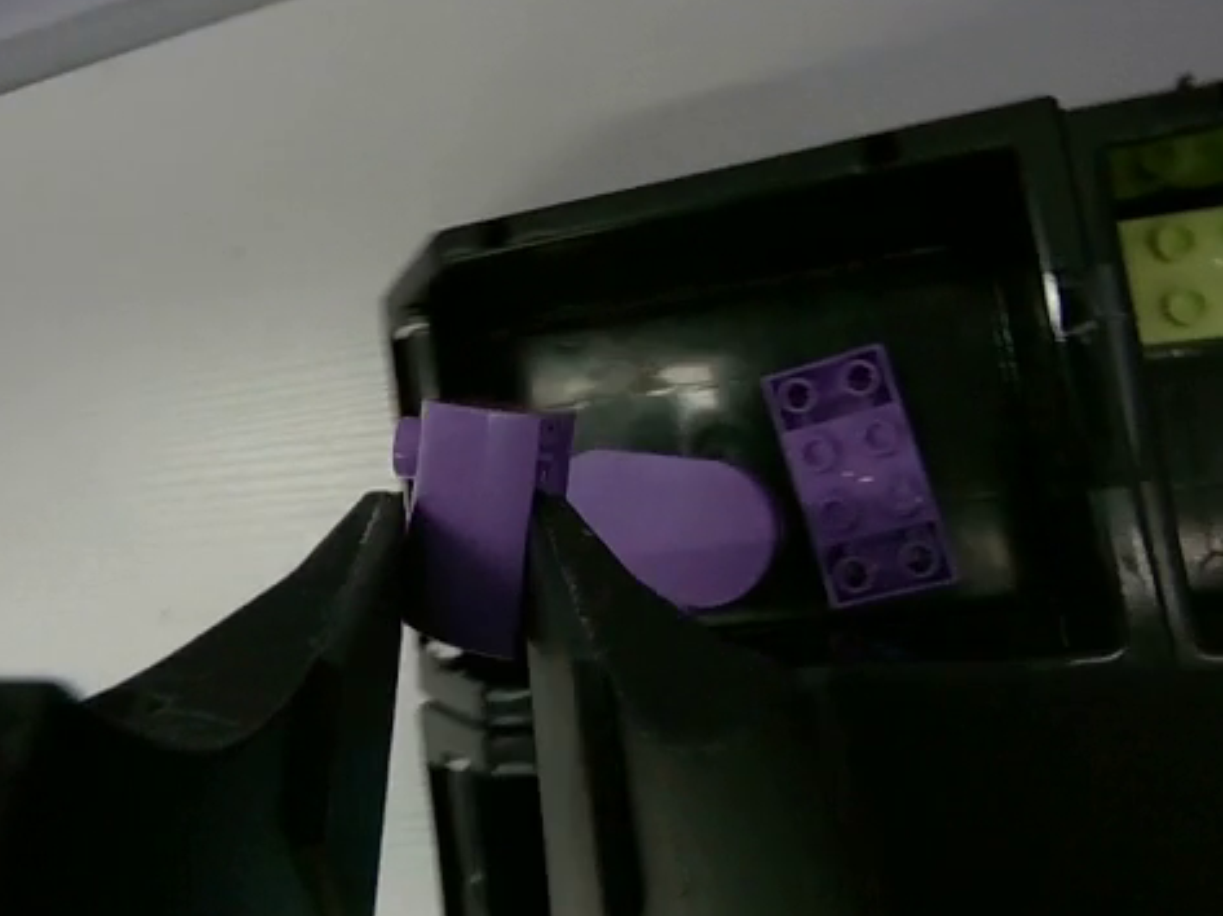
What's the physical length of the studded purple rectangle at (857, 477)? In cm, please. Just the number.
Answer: 6.2
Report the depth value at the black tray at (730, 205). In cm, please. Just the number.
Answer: 23.1
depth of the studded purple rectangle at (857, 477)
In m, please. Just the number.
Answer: 0.260
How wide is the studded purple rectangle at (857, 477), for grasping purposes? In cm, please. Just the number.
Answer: 3.2
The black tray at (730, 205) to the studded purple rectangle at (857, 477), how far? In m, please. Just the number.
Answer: 0.081
